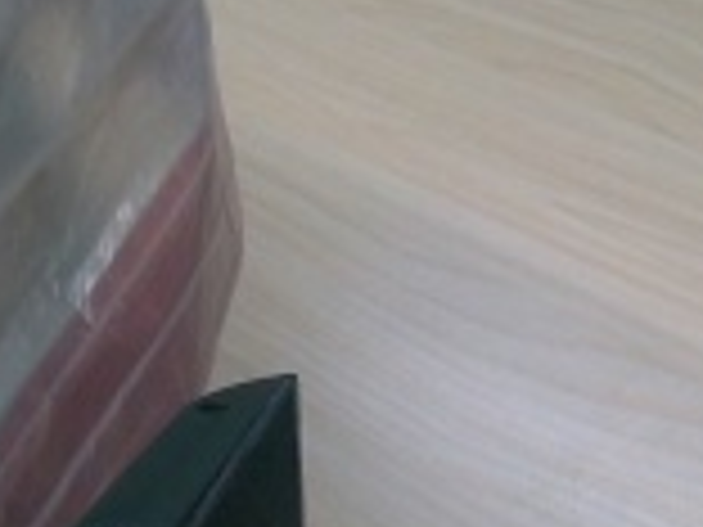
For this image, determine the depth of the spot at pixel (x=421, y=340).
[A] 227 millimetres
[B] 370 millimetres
[B]

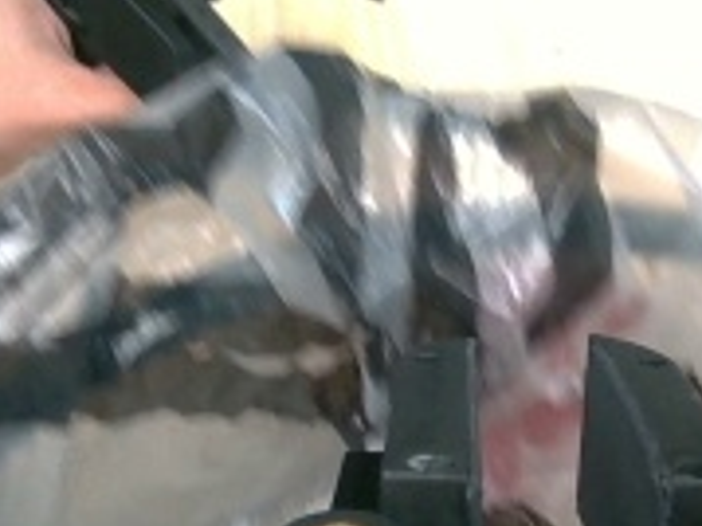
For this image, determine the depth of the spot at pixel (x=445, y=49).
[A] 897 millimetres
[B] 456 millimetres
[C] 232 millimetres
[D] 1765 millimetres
[B]

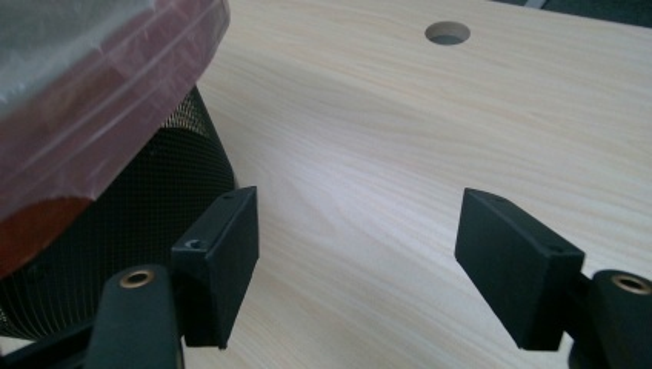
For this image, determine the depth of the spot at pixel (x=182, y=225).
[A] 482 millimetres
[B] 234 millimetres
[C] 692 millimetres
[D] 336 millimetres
[B]

